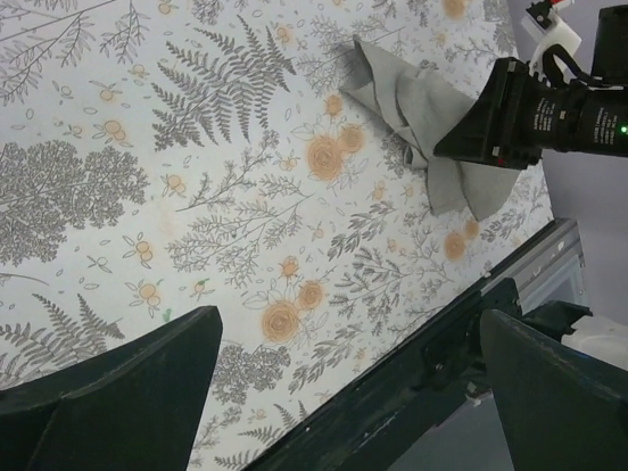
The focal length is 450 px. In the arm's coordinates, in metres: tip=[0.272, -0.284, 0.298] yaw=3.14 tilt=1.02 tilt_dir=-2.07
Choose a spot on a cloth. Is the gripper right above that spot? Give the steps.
Cloth: at (421, 106)
Spot straight below the gripper: (147, 276)
Gap right in the picture ≈ 0.285 m
Gap up in the picture ≈ 0.186 m
Picture right, in the arm's axes = (cos(yaw), sin(yaw)) = (cos(3.14), sin(3.14)) = (-1.000, 0.002)
Picture up, in the arm's axes = (-sin(yaw), cos(yaw)) = (-0.002, -1.000)
Move = gap right * picture right + gap up * picture up = 0.285 * (-1.000, 0.002) + 0.186 * (-0.002, -1.000) = (-0.285, -0.185) m
Goal = tip + move = (0.272, -0.284) + (-0.285, -0.185) = (-0.013, -0.469) m
Length of the move = sqrt((-0.285)^2 + (-0.185)^2) = 0.340 m
Lined up (within 0.02 m)? 0.340 >= 0.02, so no
